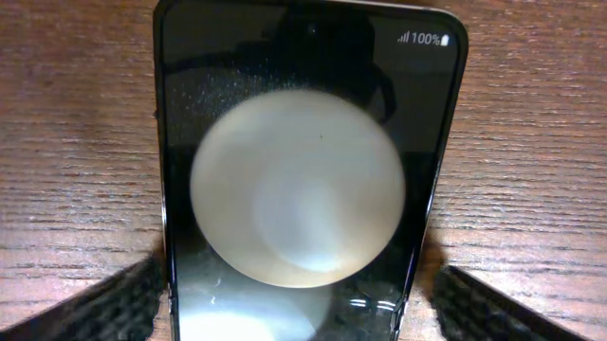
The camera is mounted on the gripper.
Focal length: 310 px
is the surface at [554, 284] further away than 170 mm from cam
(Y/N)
N

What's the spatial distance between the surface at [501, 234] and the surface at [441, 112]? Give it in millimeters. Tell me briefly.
roughly 44 mm

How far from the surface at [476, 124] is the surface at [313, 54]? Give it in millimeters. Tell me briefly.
48 mm

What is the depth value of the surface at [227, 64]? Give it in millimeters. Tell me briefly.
Estimated at 76 mm.

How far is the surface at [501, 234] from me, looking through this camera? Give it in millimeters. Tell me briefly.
Depth: 93 mm.

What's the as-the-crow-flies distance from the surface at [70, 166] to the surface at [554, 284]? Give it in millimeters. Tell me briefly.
Just about 153 mm.

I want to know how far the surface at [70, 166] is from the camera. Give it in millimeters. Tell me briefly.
Depth: 87 mm.

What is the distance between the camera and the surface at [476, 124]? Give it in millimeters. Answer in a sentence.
I'd estimate 84 mm.

